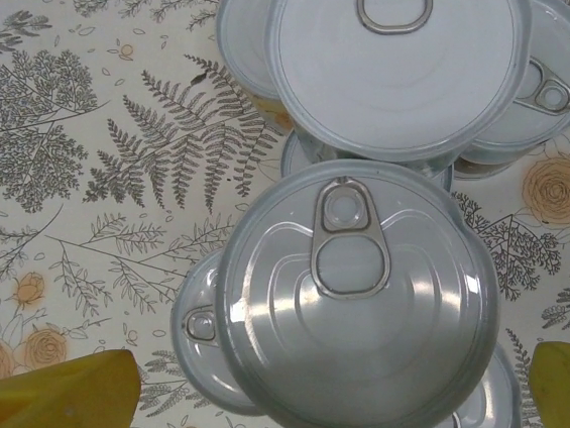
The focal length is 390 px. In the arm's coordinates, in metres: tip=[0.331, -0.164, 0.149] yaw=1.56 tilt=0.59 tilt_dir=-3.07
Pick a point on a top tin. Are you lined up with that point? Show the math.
Top tin: at (357, 289)
Where the gripper would land: (335, 358)
Gap right in the picture: about 0.007 m
Gap up in the picture: about 0.017 m
Picture right, in the arm's axes = (cos(yaw), sin(yaw)) = (cos(1.56), sin(1.56)) = (0.011, 1.000)
Picture up, in the arm's axes = (-sin(yaw), cos(yaw)) = (-1.000, 0.011)
Move = gap right * picture right + gap up * picture up = 0.007 * (0.011, 1.000) + 0.017 * (-1.000, 0.011) = (-0.017, 0.007) m
Goal = tip + move = (0.331, -0.164) + (-0.017, 0.007) = (0.314, -0.157) m
Length of the move = sqrt((-0.017)^2 + 0.007^2) = 0.018 m
Lined up (within 0.02 m)? 0.018 < 0.02, so yes
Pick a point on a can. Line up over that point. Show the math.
Can: at (240, 24)
Where the gripper would land: (335, 358)
Gap right in the picture: about -0.043 m
Gap up in the picture: about 0.138 m
Picture right, in the arm's axes = (cos(yaw), sin(yaw)) = (cos(1.56), sin(1.56)) = (0.011, 1.000)
Picture up, in the arm's axes = (-sin(yaw), cos(yaw)) = (-1.000, 0.011)
Move = gap right * picture right + gap up * picture up = -0.043 * (0.011, 1.000) + 0.138 * (-1.000, 0.011) = (-0.138, -0.041) m
Goal = tip + move = (0.331, -0.164) + (-0.138, -0.041) = (0.193, -0.205) m
Length of the move = sqrt((-0.138)^2 + (-0.041)^2) = 0.144 m
Lined up before moving (within 0.02 m)? 0.144 >= 0.02, so no
